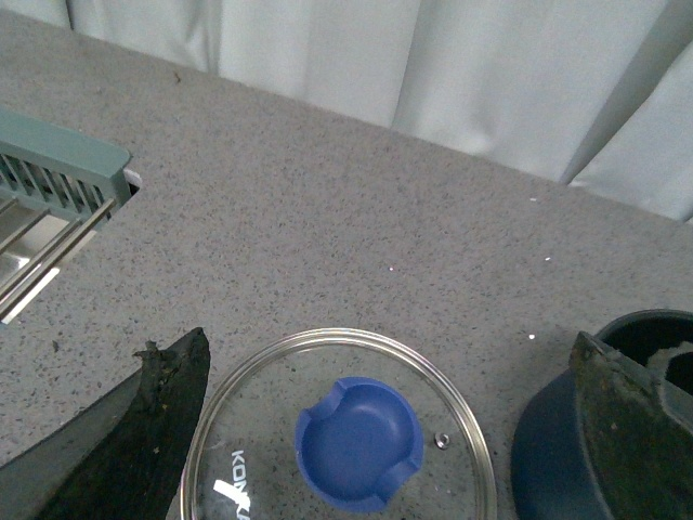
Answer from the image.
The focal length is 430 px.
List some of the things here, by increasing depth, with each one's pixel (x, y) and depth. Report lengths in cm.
- glass pot lid: [339, 423], 20.8 cm
- white curtain: [595, 95], 37.2 cm
- green dish rack: [72, 177], 37.5 cm

